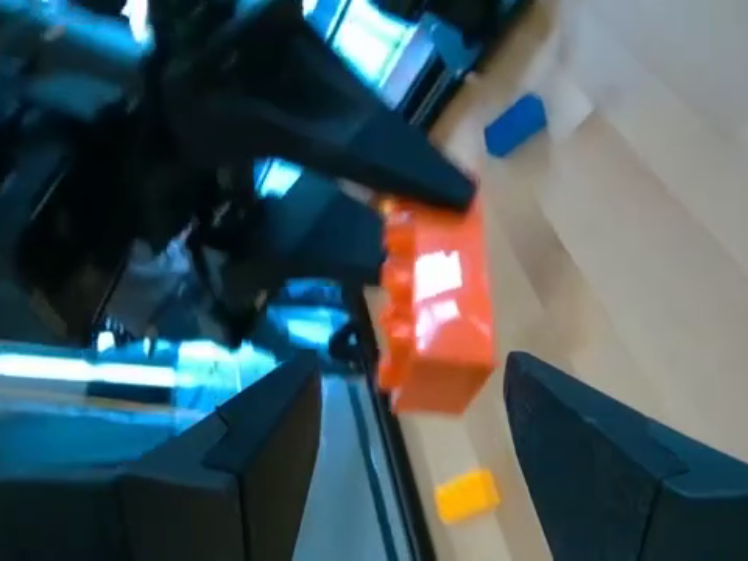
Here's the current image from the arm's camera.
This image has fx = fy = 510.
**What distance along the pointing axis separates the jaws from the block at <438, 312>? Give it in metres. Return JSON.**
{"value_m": 0.013}

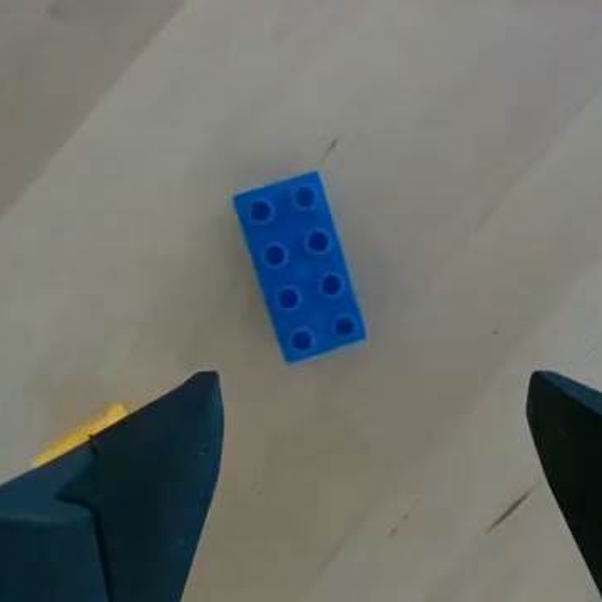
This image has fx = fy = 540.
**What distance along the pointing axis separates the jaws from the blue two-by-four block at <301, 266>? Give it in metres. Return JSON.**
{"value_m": 0.091}

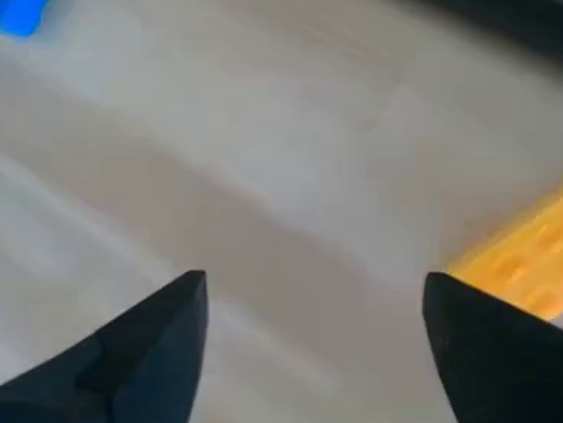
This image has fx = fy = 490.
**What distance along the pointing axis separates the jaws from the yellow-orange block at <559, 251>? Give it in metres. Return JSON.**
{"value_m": 0.065}

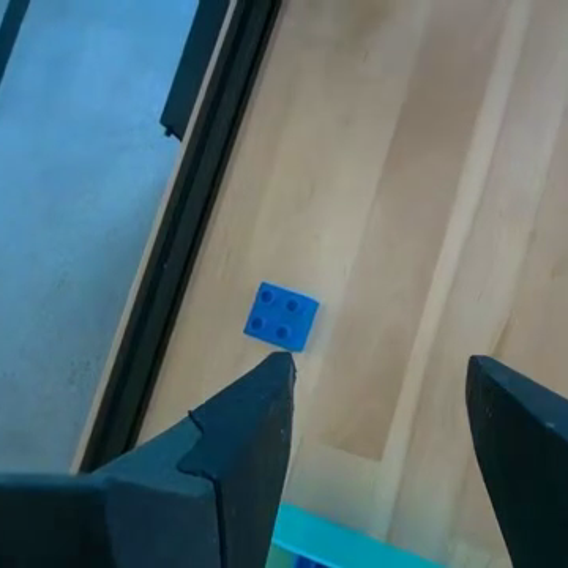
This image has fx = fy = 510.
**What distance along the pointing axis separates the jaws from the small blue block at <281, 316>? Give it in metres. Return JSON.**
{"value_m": 0.173}

